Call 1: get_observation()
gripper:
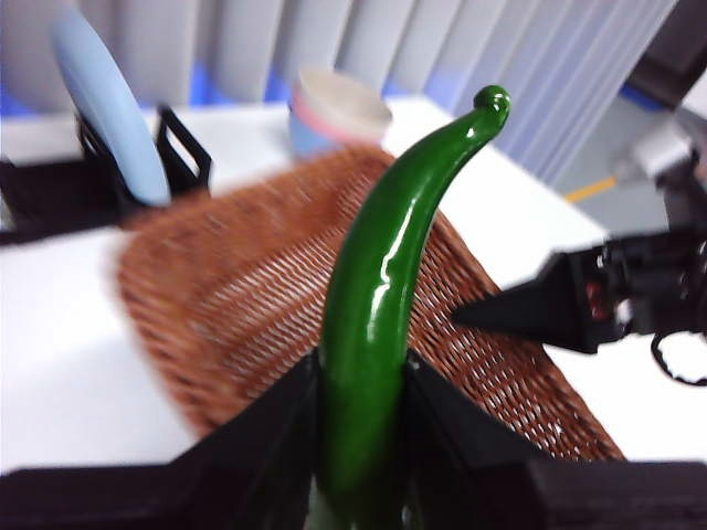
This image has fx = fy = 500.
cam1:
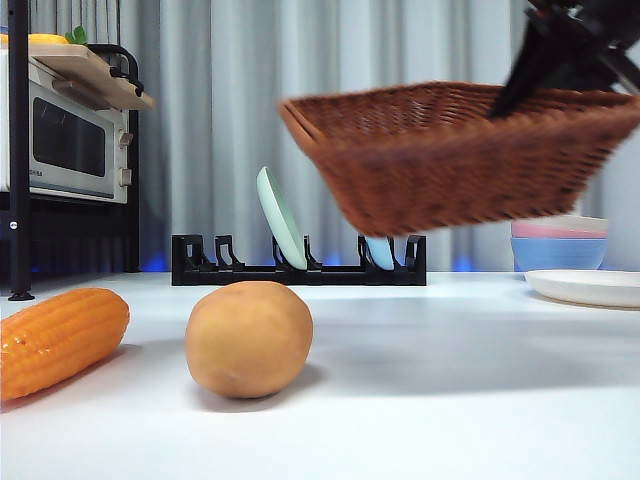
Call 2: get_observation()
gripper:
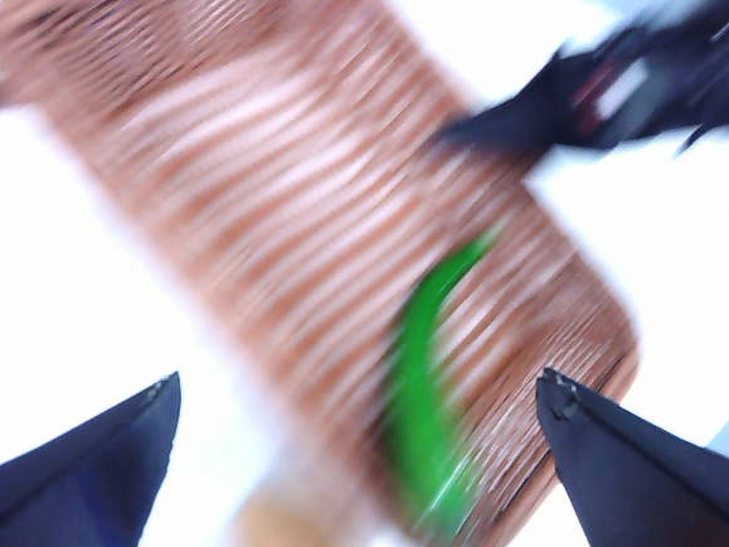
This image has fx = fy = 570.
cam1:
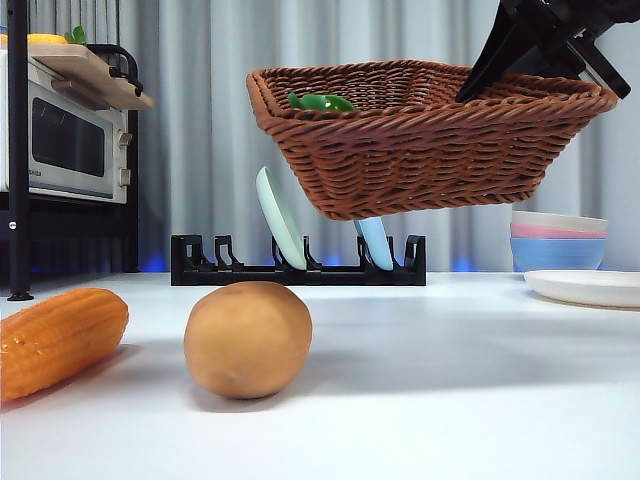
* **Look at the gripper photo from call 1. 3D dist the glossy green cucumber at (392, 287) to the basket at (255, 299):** 0.268 meters
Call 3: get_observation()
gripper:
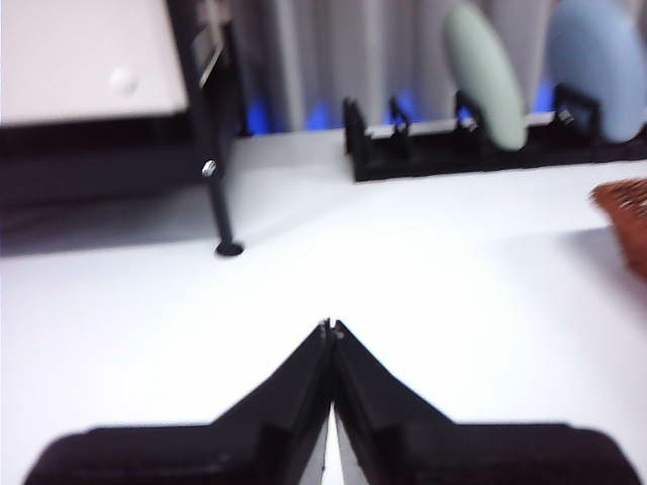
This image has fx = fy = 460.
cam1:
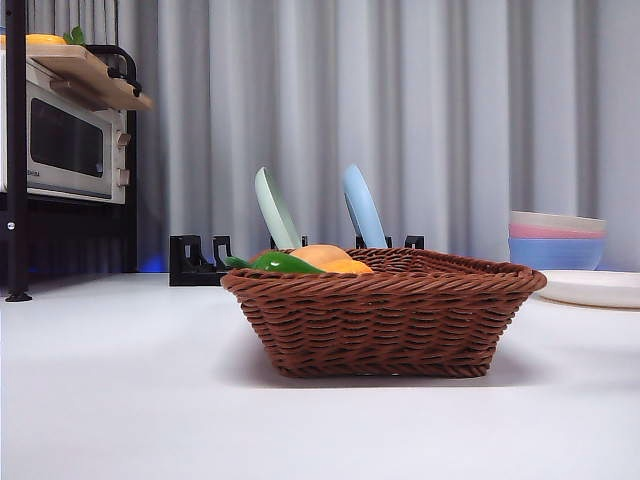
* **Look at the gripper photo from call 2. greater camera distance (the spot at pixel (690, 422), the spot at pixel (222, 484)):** The spot at pixel (690, 422)
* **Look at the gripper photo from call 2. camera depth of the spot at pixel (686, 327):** 0.473 meters
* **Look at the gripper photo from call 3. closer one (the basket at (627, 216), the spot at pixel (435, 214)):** The basket at (627, 216)
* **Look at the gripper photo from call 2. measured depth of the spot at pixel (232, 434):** 0.099 meters
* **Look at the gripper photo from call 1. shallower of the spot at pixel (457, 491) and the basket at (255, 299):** The spot at pixel (457, 491)
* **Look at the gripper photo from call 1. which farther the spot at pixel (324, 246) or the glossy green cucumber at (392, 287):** The spot at pixel (324, 246)
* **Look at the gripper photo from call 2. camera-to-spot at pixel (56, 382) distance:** 0.365 meters
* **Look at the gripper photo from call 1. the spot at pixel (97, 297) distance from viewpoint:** 0.475 meters
